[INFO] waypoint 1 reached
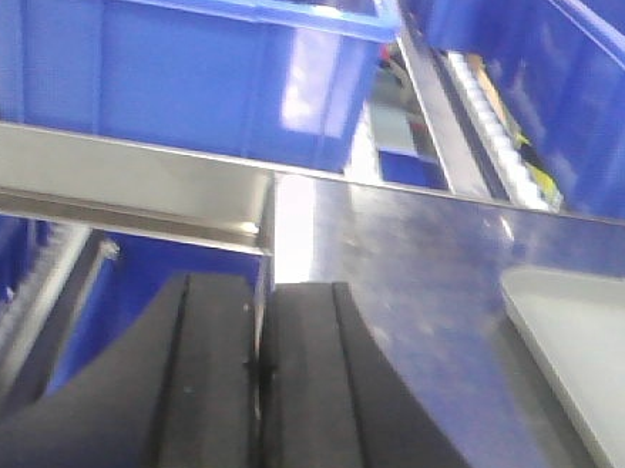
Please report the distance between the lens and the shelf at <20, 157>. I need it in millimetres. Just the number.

613

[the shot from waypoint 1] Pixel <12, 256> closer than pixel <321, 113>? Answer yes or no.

no

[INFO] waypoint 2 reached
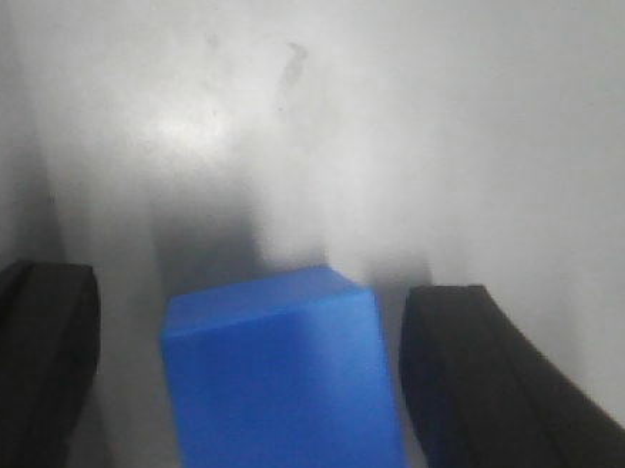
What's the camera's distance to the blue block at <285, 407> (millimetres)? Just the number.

113

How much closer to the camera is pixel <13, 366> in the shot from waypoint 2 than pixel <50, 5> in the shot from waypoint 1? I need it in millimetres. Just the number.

464

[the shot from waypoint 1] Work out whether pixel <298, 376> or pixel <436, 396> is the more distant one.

pixel <436, 396>

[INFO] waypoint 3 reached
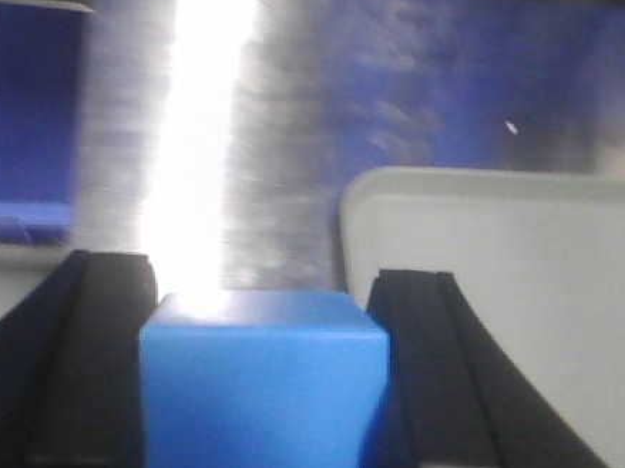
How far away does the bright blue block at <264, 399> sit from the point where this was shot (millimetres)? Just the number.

91

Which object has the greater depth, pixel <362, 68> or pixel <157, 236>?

pixel <362, 68>

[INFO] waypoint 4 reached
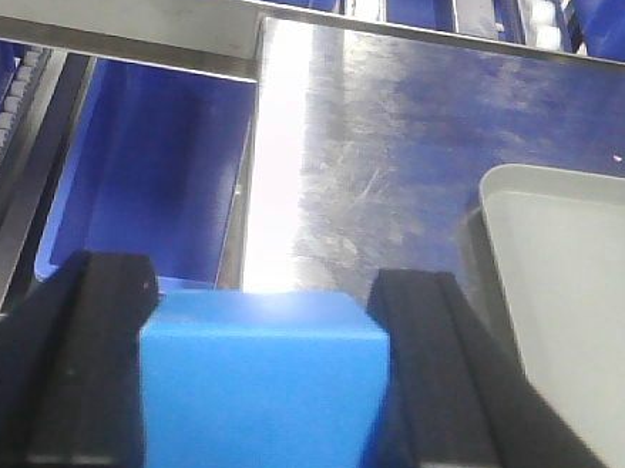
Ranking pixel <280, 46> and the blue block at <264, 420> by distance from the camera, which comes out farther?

pixel <280, 46>

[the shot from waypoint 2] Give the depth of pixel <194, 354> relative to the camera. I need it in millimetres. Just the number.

110

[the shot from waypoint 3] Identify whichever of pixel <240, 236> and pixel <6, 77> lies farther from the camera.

pixel <6, 77>

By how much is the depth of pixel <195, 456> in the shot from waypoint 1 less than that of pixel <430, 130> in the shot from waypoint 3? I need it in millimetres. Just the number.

334

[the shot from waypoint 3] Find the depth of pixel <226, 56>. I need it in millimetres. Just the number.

402

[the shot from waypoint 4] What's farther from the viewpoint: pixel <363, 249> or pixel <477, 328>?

pixel <363, 249>

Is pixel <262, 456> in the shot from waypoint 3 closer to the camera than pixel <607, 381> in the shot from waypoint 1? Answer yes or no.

yes

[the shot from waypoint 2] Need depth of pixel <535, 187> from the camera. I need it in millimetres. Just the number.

160

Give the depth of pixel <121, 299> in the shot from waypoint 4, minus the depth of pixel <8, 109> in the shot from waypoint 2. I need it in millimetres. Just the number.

-33

